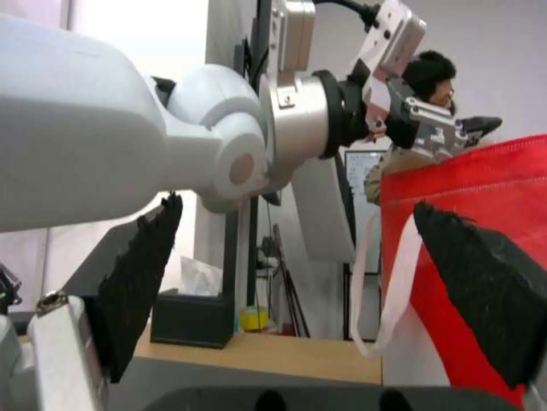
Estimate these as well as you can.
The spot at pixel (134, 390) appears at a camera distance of 46.5 cm.
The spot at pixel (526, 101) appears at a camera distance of 272.2 cm.
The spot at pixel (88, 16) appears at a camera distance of 100.5 cm.
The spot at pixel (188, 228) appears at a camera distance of 91.7 cm.
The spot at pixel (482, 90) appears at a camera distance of 280.6 cm.
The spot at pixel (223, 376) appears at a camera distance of 54.3 cm.
